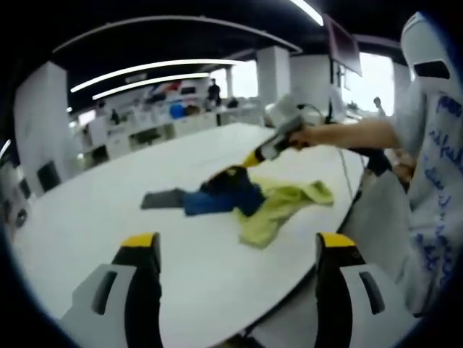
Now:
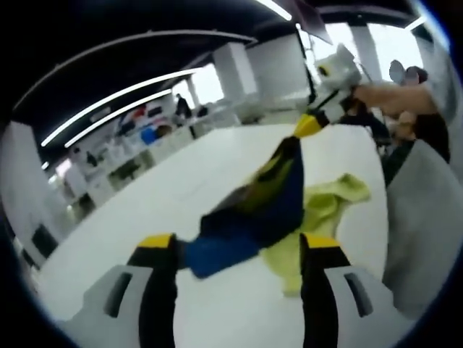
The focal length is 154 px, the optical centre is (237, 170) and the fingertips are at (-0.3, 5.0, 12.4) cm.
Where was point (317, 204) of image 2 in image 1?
[286, 192]
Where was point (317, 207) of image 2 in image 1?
[285, 193]
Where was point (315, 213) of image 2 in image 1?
[280, 195]
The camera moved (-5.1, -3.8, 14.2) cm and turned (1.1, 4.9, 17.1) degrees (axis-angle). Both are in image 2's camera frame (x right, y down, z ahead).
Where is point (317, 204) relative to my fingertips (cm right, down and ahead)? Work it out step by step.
Same point in image 1: (286, 192)
Lens distortion: too large to triangulate
Depth by eye ≈ 28.4 cm
Right of the camera ≈ 16.8 cm
Down from the camera ≈ 7.0 cm
From the fingertips = (right, down, depth) − fingertips = (16.8, 7.0, 28.4) − (-0.3, 5.0, 12.4) = (17.1, 2.0, 16.0) cm
Would closing now pinch that exact spot? no
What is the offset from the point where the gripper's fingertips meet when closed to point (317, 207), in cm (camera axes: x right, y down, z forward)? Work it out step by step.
Same point in image 1: (285, 193)
Lens distortion: too large to triangulate
Depth by eye ≈ 28.0 cm
Right of the camera ≈ 16.6 cm
Down from the camera ≈ 7.7 cm
From the fingertips = (right, down, depth) − fingertips = (16.6, 7.7, 28.0) − (-0.3, 5.0, 12.4) = (16.9, 2.7, 15.6) cm
Would closing now pinch that exact spot? no
